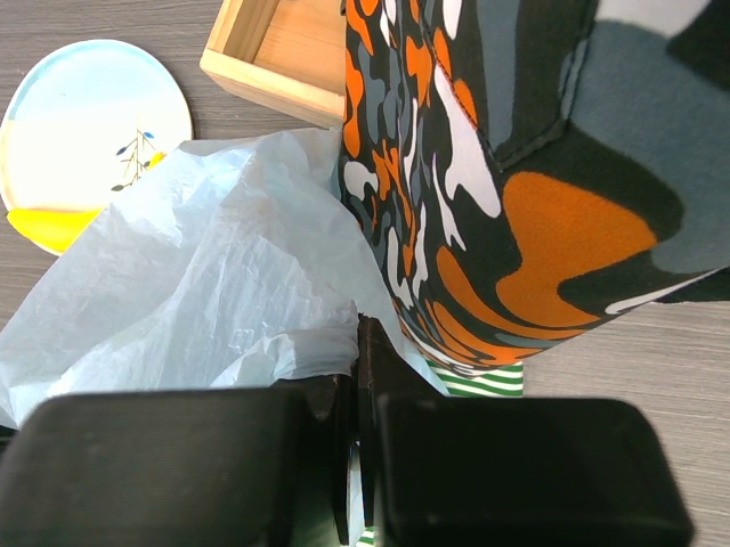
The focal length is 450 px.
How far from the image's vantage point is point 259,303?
16.8 cm

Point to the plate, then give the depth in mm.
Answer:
[92,103], 421 mm

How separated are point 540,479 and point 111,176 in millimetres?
471

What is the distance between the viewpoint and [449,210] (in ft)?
0.387

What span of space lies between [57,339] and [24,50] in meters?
0.410

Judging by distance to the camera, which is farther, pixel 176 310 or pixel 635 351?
pixel 635 351

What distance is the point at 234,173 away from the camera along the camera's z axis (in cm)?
23.4

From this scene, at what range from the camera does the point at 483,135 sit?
0.275 ft

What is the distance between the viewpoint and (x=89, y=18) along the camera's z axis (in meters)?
0.434

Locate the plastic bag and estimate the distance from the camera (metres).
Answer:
(207,275), 0.178 metres

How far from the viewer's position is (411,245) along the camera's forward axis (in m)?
0.189

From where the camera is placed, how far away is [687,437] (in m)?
0.330

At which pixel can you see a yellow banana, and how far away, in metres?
(46, 223), 0.398 metres

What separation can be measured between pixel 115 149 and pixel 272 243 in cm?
32.2

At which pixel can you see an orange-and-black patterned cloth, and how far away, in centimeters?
(513, 171), 7.4 centimeters

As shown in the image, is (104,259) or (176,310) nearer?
(176,310)

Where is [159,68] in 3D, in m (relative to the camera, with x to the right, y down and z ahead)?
(-0.191, -0.188, 0.407)

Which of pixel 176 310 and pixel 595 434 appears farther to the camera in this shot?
pixel 176 310

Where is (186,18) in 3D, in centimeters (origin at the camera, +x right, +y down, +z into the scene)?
(-17.0, -23.9, 41.6)

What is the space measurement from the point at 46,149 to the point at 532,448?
0.528 m

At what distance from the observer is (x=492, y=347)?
159 mm
